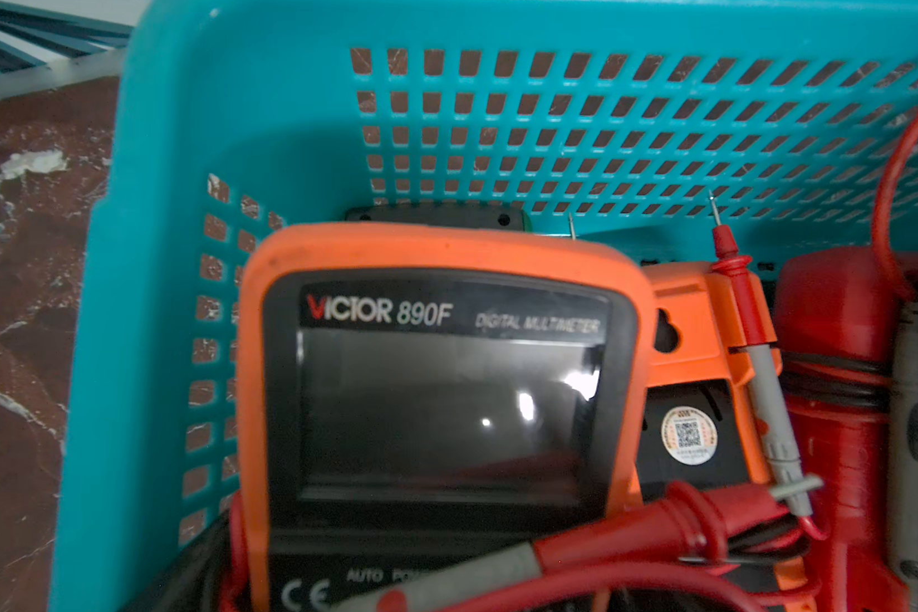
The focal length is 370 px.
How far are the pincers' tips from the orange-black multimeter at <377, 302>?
The fingertips are 59 mm from the orange-black multimeter at <377, 302>.
